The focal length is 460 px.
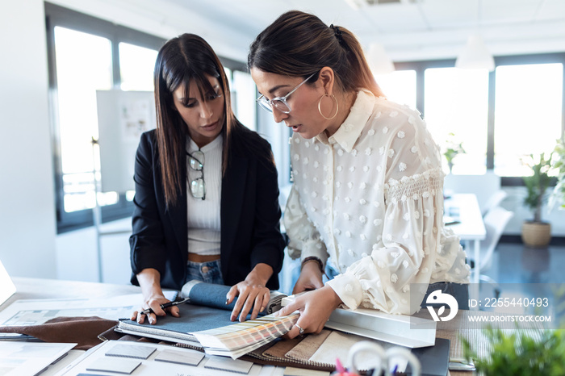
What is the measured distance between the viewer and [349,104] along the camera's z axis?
4.17ft

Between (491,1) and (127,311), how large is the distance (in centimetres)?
493

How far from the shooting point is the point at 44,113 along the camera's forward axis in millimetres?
3072

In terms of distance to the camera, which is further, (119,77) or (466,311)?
(119,77)

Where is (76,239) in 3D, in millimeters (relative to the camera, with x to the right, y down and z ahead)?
(-1596, 397, 3576)

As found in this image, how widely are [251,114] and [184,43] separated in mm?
5400

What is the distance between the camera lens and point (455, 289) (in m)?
1.25

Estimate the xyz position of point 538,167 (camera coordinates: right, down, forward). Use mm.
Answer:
(3278, -263, 5910)

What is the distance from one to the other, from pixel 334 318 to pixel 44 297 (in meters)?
0.91

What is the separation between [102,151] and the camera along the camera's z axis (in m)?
3.38

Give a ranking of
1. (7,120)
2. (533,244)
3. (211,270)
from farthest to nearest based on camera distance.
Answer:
(533,244) → (7,120) → (211,270)

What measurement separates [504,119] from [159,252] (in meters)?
6.34

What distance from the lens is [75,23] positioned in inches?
141

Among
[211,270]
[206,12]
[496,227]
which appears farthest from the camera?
[206,12]

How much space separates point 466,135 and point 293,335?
21.1 ft

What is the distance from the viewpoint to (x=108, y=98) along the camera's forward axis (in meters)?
3.38

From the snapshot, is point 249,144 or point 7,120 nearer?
point 249,144

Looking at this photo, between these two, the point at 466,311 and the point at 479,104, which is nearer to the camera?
the point at 466,311

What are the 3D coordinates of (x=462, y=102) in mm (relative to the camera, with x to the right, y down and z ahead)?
(2602, -1228, 6664)

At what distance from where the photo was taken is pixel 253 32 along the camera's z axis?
6.29 metres

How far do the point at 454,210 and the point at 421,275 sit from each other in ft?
10.7

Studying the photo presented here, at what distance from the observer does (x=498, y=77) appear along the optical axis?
6.50 meters

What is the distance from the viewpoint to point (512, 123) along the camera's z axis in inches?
257
